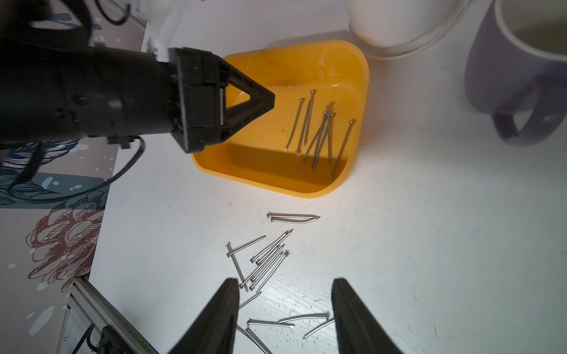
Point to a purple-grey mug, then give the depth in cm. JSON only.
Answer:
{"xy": [506, 77], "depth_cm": 13.7}

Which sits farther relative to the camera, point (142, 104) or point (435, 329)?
point (435, 329)

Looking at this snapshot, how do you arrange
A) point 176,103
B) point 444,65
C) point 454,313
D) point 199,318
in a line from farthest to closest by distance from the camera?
1. point 444,65
2. point 454,313
3. point 176,103
4. point 199,318

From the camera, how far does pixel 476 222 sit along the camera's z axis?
0.194m

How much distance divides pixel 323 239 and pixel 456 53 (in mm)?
248

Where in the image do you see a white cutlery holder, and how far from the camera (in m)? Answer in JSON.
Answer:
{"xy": [396, 21], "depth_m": 0.198}

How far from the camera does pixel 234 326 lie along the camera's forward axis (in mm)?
91

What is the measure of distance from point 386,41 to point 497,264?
237 millimetres

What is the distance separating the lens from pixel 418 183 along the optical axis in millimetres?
219

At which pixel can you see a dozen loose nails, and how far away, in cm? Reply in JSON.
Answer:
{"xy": [269, 260], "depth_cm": 28.6}

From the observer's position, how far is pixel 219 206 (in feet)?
1.132

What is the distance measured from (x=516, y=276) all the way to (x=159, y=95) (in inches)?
12.84

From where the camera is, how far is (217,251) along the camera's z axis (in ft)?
1.098

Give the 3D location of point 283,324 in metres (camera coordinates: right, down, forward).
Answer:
(0.000, 0.187, 0.266)

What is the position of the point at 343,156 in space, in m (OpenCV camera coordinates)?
(0.078, -0.022, 0.258)

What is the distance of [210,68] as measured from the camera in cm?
14.5

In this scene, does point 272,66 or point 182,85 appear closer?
point 182,85

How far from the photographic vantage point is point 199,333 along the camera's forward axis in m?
0.063

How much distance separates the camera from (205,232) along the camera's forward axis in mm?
353

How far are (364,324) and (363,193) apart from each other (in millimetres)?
193
